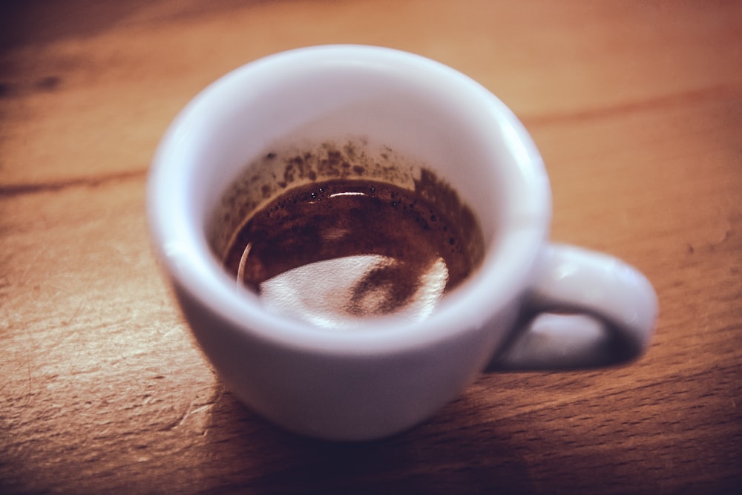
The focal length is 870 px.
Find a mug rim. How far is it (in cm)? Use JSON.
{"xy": [369, 335], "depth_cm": 12.8}
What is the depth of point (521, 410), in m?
0.171
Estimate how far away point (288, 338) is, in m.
0.127
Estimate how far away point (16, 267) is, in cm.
19.2
